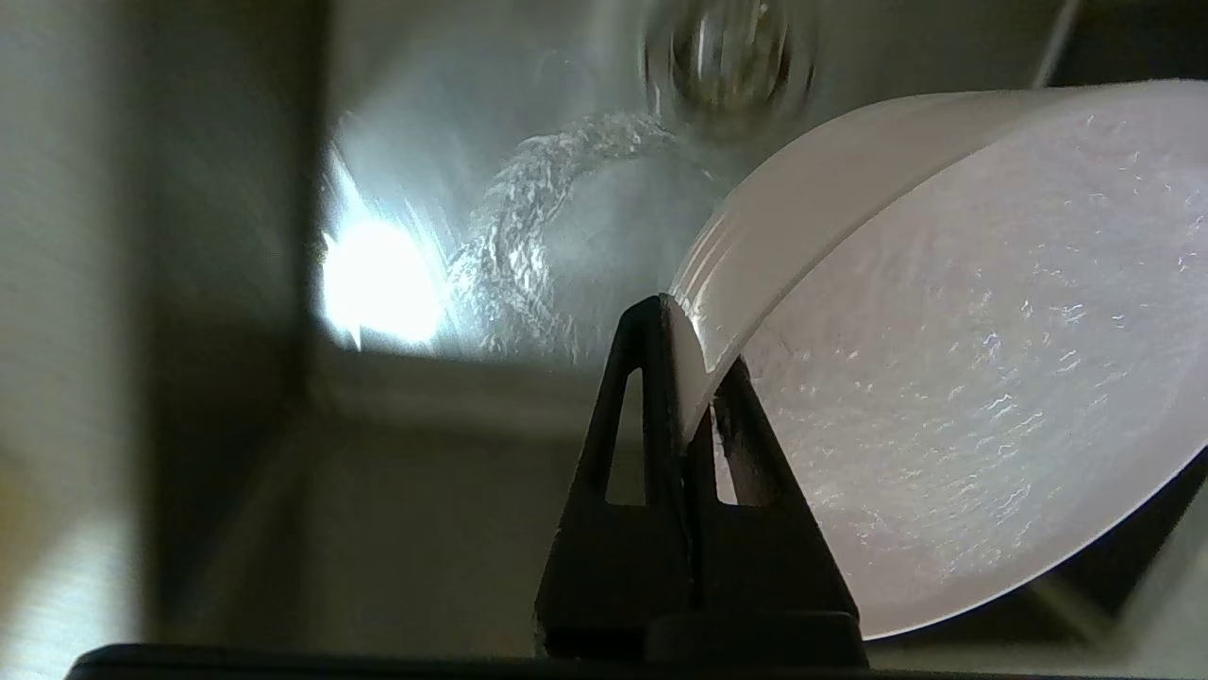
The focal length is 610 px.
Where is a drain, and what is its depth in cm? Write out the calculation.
Position in the image: (728, 45)
Opposite edges: (645, 68), (812, 68)
Size in the image = 812 - 645 = 167 px
Actual size: about 11.5 cm
Depth = focal length * actual size / size in the image = 610 * 11.5 / 167 = 42.0 cm
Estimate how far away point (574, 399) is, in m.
0.456
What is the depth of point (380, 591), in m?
0.295
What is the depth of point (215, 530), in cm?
28.3
